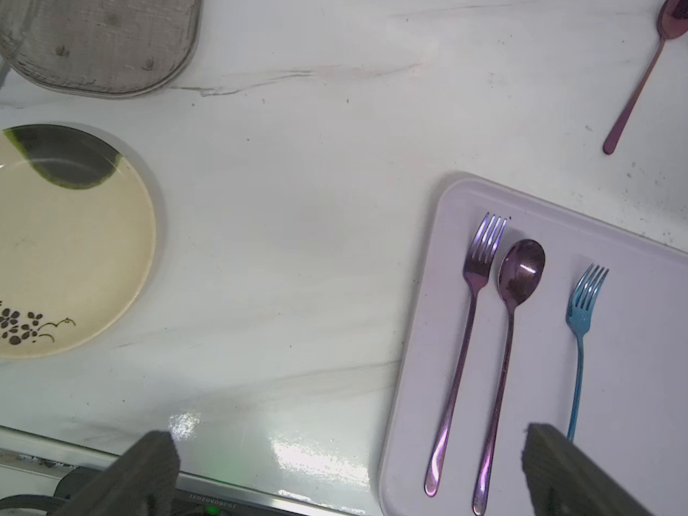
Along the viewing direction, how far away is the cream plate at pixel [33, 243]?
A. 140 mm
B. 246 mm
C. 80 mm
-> B. 246 mm
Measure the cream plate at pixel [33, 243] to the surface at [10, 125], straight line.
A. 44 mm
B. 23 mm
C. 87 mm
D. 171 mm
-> C. 87 mm
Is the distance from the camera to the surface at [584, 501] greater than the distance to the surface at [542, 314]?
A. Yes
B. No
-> B. No
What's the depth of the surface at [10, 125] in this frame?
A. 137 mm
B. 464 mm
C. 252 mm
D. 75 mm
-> C. 252 mm
